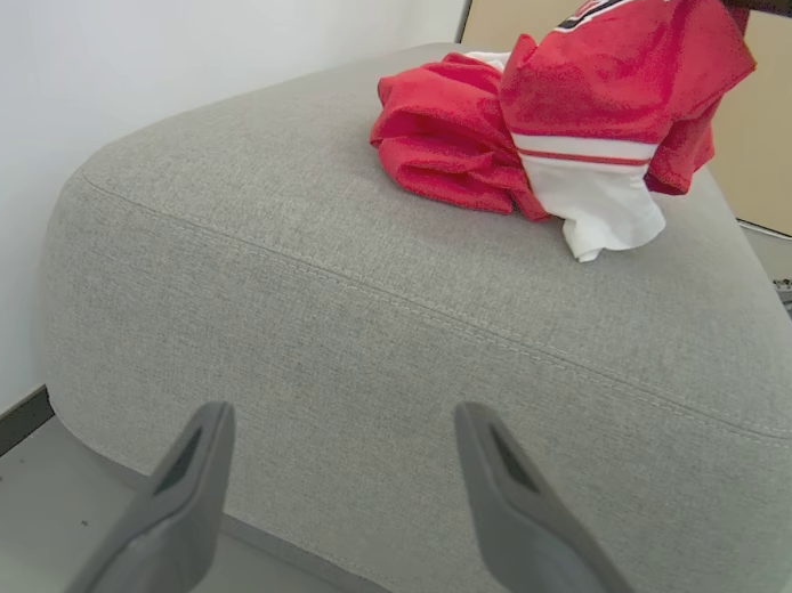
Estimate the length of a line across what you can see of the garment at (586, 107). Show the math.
True span ≈ 12.8 cm
Opposite edges: (551, 32), (649, 240)
Span in pixels = √((649 - 551)² + (240 - 32)²) = 230 px
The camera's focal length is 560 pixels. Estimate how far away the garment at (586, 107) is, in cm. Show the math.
Distance from the camera = focal length × true span / span in pixels = 560 × 12.8 / 230 = 31.2 cm
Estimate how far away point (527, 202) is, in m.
0.34
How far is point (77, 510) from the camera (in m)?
0.52
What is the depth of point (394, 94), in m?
0.35
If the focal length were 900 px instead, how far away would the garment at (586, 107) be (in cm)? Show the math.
Distance from the camera = focal length × true span / span in pixels = 900 × 12.8 / 230 = 50.1 cm
